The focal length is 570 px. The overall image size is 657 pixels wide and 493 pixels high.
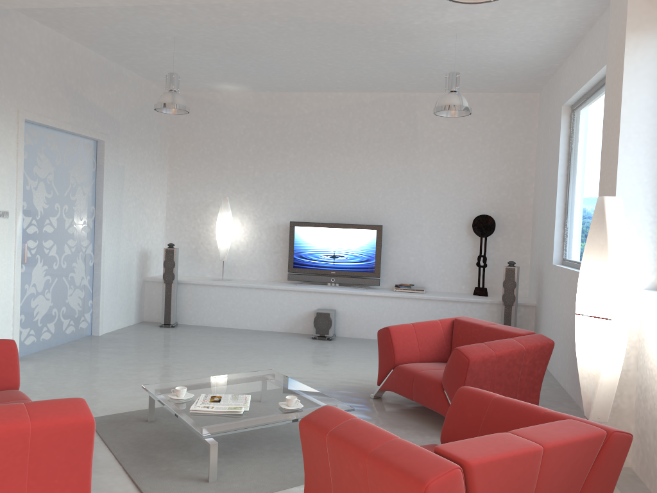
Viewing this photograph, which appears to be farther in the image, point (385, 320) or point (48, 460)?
point (385, 320)

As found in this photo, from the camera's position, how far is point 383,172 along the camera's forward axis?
27.3 ft

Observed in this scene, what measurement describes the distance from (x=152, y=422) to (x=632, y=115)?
157 inches

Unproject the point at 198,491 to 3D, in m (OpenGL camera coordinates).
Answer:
(-0.73, -1.37, -3.19)

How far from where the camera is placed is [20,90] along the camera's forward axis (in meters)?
5.68

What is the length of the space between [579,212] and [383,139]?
3218mm

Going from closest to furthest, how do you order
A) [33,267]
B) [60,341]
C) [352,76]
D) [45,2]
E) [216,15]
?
[45,2] → [216,15] → [33,267] → [60,341] → [352,76]

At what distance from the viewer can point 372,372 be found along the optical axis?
6.01 meters

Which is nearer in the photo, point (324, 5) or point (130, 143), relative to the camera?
point (324, 5)

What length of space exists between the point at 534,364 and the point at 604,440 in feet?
6.92

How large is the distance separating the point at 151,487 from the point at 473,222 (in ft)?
19.3

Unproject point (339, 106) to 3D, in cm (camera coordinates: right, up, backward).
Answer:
(16, 207, -842)

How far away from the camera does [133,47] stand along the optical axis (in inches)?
260

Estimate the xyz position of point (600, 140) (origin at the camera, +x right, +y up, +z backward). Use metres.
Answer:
(2.56, 1.00, -5.35)

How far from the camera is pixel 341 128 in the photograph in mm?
8422

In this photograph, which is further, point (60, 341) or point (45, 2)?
point (60, 341)

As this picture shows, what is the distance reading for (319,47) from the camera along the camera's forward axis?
20.7 ft

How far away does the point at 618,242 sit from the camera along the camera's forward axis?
339 cm

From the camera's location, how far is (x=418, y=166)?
8.24m

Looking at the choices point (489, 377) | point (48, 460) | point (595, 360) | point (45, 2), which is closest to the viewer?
point (48, 460)

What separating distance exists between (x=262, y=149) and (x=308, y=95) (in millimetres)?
1063

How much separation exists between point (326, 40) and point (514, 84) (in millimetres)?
2862

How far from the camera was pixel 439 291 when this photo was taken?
8.23 metres
